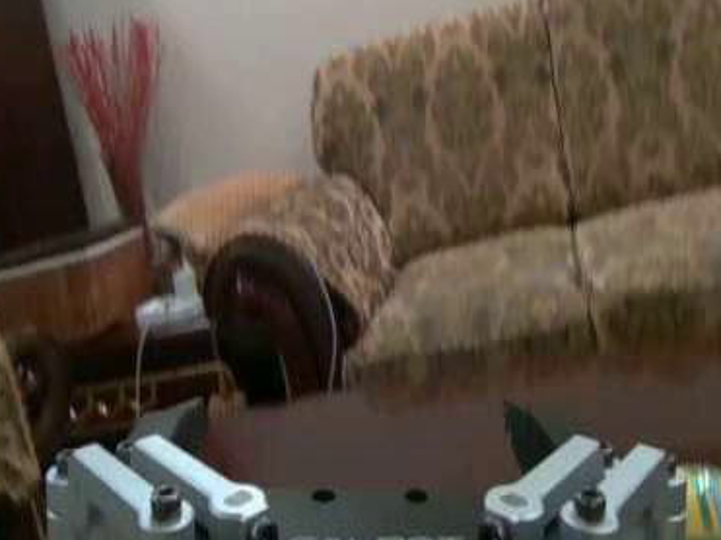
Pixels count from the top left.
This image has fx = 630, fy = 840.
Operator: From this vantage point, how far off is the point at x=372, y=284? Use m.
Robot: About 1.657 m.
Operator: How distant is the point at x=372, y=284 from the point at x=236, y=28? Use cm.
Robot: Best guess: 109.7 cm.
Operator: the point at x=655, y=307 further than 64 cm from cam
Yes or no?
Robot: yes
